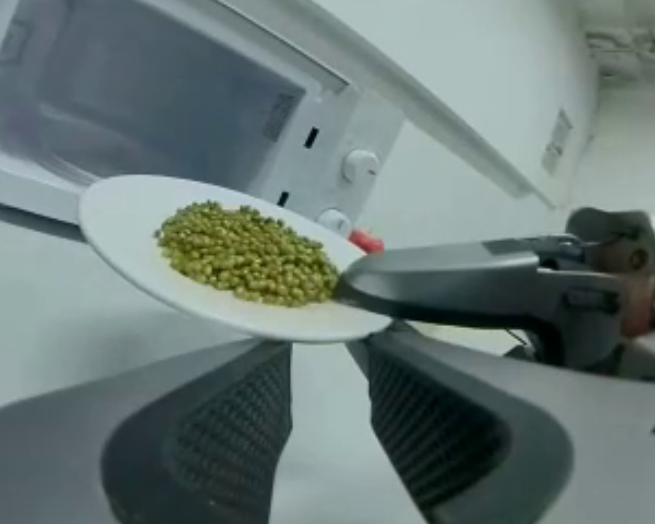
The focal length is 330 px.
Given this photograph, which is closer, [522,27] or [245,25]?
[245,25]

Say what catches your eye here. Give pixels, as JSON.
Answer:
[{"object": "plate", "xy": [125, 221]}]

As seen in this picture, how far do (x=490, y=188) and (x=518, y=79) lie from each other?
3.028ft

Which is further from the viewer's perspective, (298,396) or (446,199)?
(446,199)

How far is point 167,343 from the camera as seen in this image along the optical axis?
0.766ft

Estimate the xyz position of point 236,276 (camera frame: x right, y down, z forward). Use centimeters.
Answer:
(-3.5, 0.6, 12.8)

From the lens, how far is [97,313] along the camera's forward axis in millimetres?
216

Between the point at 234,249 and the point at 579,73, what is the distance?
3.708m

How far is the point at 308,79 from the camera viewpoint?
0.305 metres

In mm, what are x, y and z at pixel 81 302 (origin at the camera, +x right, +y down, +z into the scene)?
(-178, 38, 214)

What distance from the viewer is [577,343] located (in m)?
0.107

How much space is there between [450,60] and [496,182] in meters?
1.334

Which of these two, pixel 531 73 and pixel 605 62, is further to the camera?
pixel 605 62

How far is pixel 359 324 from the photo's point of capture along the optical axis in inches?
4.73

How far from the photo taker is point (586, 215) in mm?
126

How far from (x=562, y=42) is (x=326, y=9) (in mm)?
2317

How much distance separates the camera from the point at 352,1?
1.140 metres

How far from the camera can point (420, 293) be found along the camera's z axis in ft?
0.385
